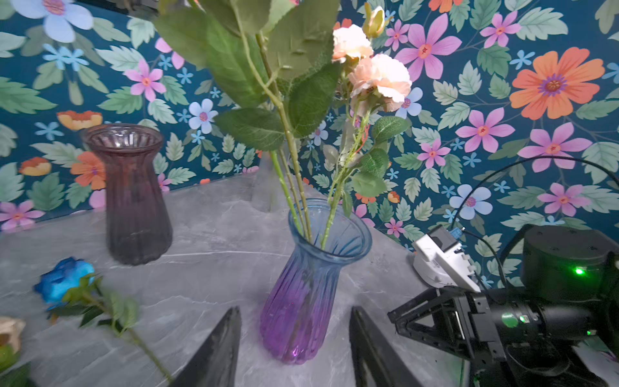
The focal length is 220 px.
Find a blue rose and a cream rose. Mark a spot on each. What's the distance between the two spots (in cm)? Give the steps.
Blue rose: at (69, 270), depth: about 29.9 cm
Cream rose: at (351, 43), depth: about 26.6 cm
Difference in the image plane: about 47.1 cm
Depth difference = 29.9 - 26.6 = 3.3 cm
Straight-line distance = sqrt(difference in the image plane^2 + depth difference^2) = sqrt(47.1^2 + 3.3^2) = 47.2 cm
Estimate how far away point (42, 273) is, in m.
0.345
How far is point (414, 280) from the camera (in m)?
0.534
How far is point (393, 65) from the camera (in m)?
0.252
